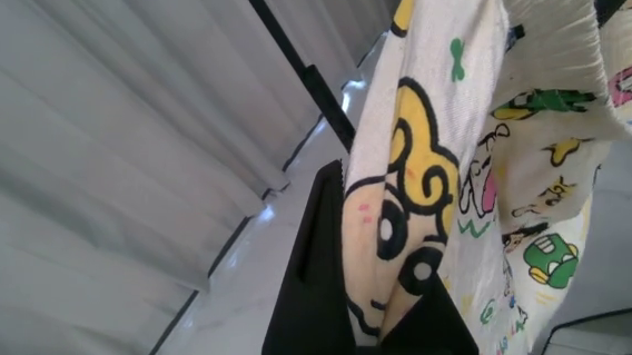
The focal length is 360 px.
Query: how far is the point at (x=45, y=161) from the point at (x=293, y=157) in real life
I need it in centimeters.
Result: ~94.9 centimeters.
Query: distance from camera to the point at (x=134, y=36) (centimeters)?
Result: ~110.6 centimeters.
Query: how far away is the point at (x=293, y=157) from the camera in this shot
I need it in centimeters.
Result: ~170.0 centimeters.
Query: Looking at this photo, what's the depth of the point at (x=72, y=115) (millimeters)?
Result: ~1074 millimeters.
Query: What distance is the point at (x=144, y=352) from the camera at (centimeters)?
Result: ~139.0 centimeters.
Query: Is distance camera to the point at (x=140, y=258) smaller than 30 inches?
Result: No.
